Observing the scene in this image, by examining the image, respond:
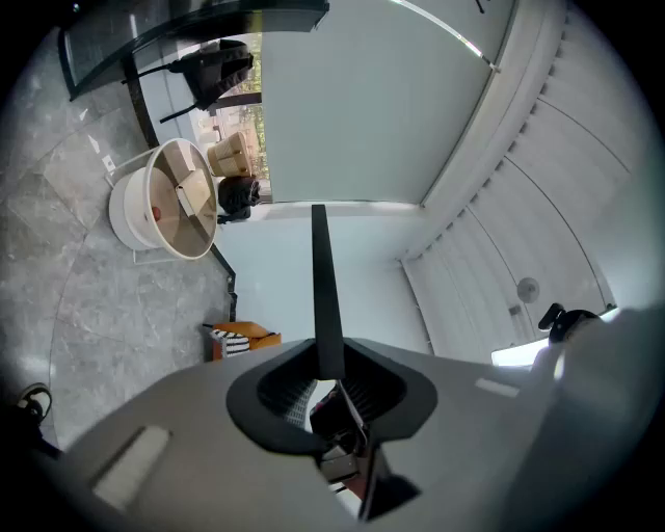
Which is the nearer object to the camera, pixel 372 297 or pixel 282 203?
pixel 282 203

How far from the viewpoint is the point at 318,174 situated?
4.062 ft

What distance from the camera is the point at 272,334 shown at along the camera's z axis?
1648 mm

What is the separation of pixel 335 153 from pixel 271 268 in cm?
158.9

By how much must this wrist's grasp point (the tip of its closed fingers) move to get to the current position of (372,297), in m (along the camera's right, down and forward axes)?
(0.585, 0.434, 2.041)

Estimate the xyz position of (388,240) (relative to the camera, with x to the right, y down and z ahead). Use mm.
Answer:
(753, -300, 1975)

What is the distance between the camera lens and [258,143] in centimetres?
114.4

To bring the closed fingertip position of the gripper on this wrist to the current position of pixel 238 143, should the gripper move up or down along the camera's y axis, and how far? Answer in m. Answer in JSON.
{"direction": "up", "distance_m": 0.828}

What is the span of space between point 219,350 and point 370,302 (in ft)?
6.015

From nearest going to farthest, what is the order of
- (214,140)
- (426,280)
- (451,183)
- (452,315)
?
1. (214,140)
2. (451,183)
3. (452,315)
4. (426,280)

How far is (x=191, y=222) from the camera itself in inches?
29.05

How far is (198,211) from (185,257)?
22.9cm

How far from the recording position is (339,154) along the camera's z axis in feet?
3.635

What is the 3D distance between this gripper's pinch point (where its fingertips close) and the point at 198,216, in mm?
1129

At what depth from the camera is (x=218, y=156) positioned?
784mm

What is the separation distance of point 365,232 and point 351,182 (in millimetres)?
584

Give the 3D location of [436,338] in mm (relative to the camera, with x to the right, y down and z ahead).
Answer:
(1536, 1085, 1889)

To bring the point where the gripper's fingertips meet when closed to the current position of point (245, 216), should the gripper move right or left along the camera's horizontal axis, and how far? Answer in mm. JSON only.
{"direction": "left", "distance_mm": 736}

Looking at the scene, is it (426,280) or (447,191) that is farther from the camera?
(426,280)

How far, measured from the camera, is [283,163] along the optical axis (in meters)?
1.084

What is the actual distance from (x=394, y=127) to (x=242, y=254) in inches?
75.03

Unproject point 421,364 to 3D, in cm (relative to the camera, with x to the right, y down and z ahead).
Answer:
(4.4, 4.9, 6.3)

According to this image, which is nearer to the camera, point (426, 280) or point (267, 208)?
point (267, 208)

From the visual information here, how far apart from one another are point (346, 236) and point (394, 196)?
712mm

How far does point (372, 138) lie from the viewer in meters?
1.022

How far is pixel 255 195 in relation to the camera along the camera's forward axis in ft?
3.977

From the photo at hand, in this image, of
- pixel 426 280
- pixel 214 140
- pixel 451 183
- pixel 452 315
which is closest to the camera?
pixel 214 140
